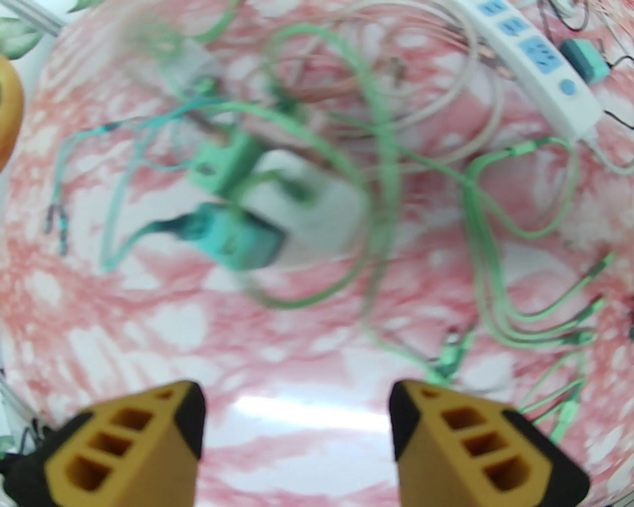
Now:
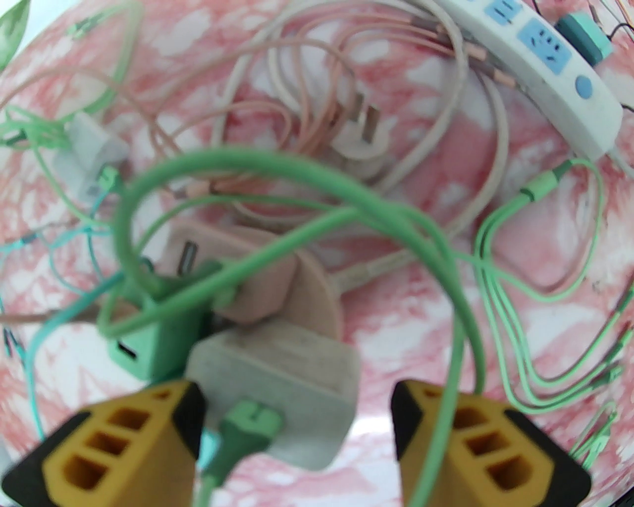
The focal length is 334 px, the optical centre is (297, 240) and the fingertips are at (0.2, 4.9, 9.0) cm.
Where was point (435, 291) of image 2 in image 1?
[430, 203]
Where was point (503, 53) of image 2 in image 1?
[506, 55]
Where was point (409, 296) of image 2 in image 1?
[410, 203]
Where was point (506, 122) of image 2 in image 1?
[502, 102]
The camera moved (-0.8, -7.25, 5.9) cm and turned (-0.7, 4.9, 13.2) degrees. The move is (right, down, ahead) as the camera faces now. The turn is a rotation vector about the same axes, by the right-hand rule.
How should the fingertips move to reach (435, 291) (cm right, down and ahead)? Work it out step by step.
Same point in image 1: (430, 203)
Lens distortion: too large to triangulate
Depth ≈ 16.0 cm
Right of the camera ≈ 7.1 cm
Down from the camera ≈ 2.6 cm
From the fingertips = (right, down, depth) - fingertips = (7.1, 2.6, 16.0) - (0.2, 4.9, 9.0) = (6.9, -2.3, 7.0) cm
Between the fingers? no
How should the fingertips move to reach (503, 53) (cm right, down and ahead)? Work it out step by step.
Same point in image 1: (506, 55)
Lens distortion: small
Corrected for the turn = (506, 55) rotated by (0.7, -4.9, -13.2) degrees = (424, 19)
Disparity in x = 424 - 503 = -79 px
Pixels from centre = 424 - 297 = 127 px
Depth = (focal length × move right - pixels from centre × move ahead) / disparity = (334 × (-0.8) - 127 × 5.9) / (-79) = (-267.2 - 749.3) / (-79) = -1016.5 / (-79) = 12.9 cm
Right of the camera ≈ 11.3 cm
Down from the camera ≈ -10.3 cm
From the fingertips = (right, down, depth) - fingertips = (11.3, -10.3, 12.9) - (0.2, 4.9, 9.0) = (11.1, -15.2, 3.9) cm
Between the fingers? no
